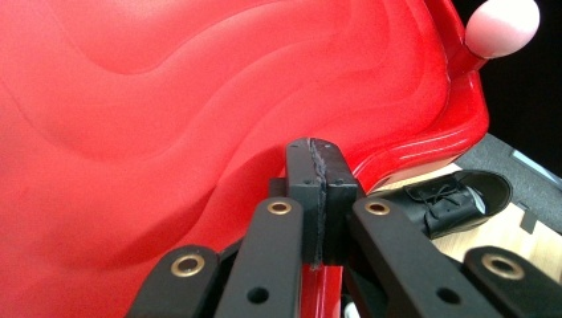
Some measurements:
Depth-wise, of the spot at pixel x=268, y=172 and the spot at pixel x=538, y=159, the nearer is the spot at pixel x=268, y=172.
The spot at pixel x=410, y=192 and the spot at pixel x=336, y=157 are thirty-seven centimetres apart.
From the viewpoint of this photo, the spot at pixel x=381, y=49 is fifteen centimetres away.
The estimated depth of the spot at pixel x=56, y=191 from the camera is seven centimetres.
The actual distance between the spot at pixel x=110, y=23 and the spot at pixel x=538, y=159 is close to one hundred seventy-one centimetres.
